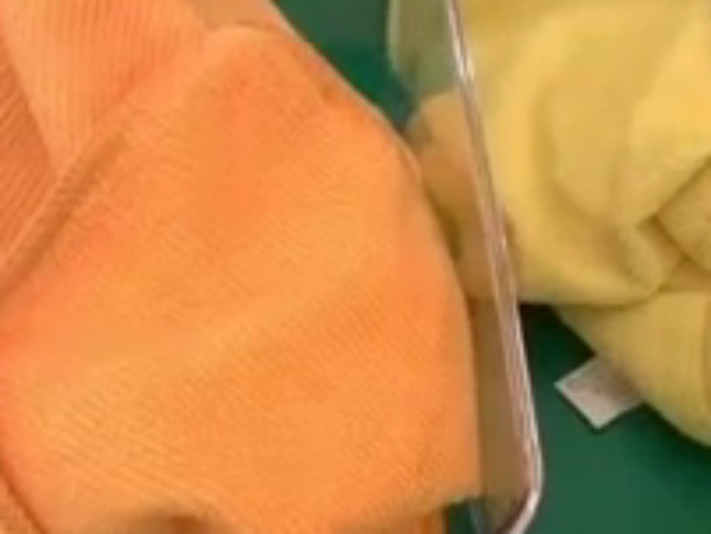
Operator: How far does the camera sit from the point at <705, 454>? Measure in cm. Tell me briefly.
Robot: About 32.4 centimeters.
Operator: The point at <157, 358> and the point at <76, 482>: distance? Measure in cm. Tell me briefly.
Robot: Somewhere around 2.5 centimeters.
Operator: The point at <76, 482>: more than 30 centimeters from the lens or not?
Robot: No.
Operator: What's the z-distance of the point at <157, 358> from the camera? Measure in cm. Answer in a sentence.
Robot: It's roughly 21.8 centimeters from the lens.
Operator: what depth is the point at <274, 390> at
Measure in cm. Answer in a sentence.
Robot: It's about 22.1 centimeters away.
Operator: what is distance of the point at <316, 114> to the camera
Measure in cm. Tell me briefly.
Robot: 24.1 centimeters from the camera.
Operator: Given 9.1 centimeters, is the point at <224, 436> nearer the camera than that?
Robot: No.
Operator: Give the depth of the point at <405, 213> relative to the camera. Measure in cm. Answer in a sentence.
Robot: I'd estimate 24.6 centimeters.
